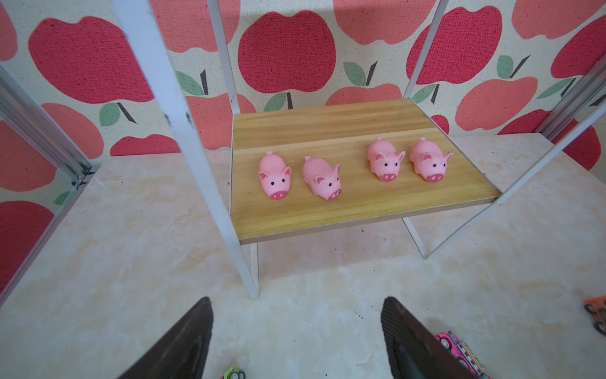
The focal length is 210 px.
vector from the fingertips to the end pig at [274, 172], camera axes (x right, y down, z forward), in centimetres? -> (-2.4, -6.2, 11.8)
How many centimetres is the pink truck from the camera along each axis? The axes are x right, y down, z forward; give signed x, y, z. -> (18.5, 17.8, 25.9)
